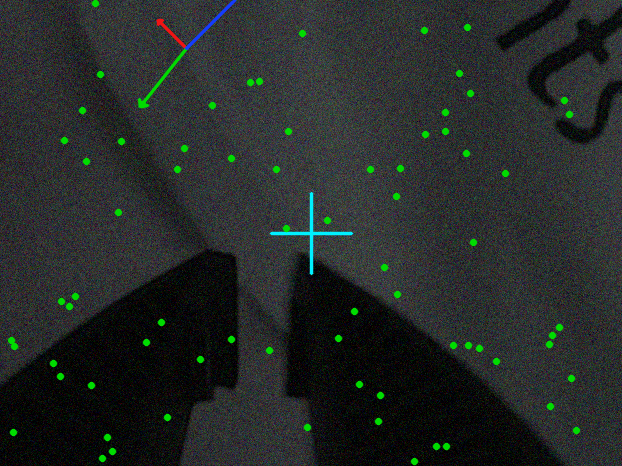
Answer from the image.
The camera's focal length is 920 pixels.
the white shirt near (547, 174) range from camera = 17.1 centimeters.
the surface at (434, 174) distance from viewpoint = 17.2 centimeters.
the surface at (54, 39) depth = 16.2 centimeters.
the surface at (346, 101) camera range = 16.6 centimeters.
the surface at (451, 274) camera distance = 18.0 centimeters.
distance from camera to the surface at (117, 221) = 17.7 centimeters.
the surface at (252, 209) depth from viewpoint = 17.5 centimeters.
